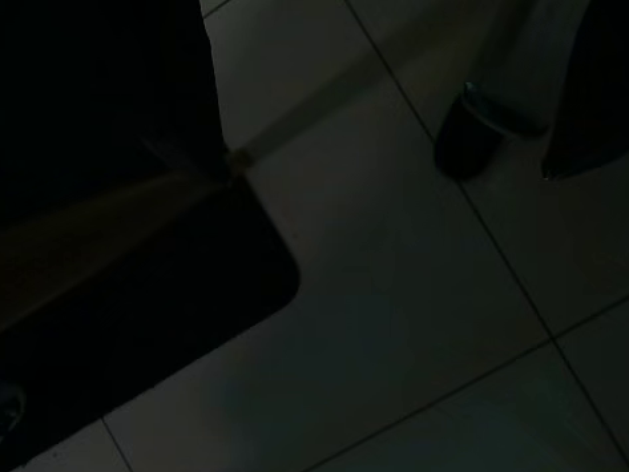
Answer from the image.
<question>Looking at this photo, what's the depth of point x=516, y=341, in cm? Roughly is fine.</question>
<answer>63 cm</answer>
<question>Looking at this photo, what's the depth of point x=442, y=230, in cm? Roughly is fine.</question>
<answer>64 cm</answer>
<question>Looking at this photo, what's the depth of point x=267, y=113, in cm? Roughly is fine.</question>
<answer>68 cm</answer>
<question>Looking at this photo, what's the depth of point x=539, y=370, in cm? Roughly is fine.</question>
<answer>62 cm</answer>
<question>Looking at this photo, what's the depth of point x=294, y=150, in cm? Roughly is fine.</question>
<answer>67 cm</answer>
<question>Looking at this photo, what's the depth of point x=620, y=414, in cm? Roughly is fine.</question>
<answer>60 cm</answer>
